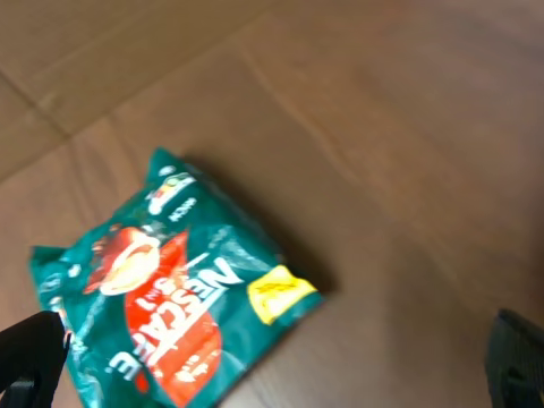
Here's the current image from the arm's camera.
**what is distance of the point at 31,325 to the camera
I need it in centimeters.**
Looks like 7.7 cm.

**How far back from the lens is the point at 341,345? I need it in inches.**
Roughly 12.3 in.

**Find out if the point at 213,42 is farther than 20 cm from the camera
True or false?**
true

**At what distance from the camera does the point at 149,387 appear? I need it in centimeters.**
That's 28.1 cm.

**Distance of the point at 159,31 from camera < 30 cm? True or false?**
false

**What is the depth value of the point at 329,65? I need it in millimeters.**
The camera is 447 mm from the point at 329,65.

